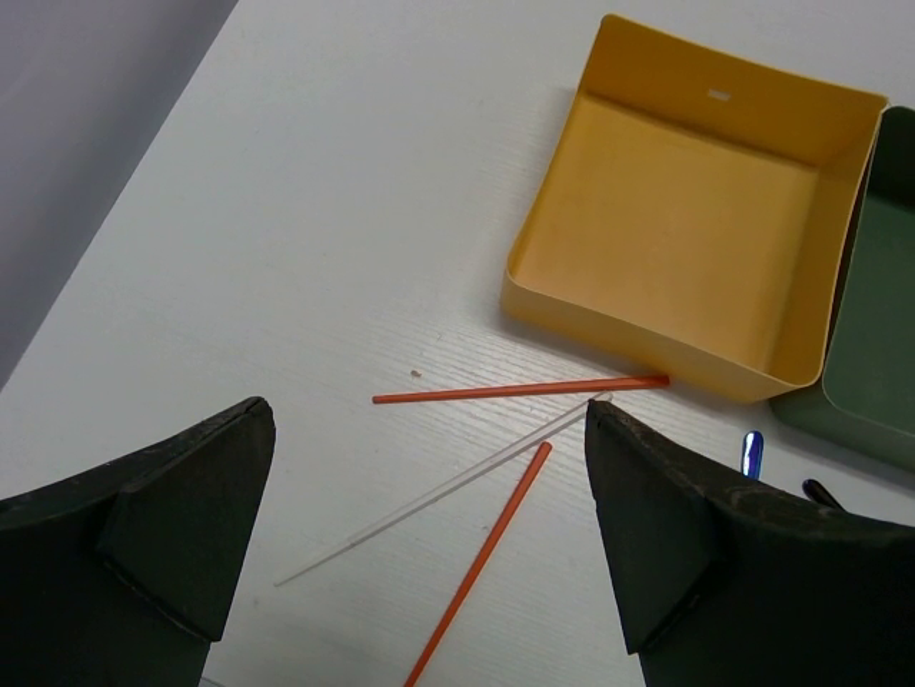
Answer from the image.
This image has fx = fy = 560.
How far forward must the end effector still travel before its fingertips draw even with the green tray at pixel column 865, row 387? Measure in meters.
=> 0.127
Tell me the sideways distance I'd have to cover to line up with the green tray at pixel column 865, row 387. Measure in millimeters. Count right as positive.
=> 273
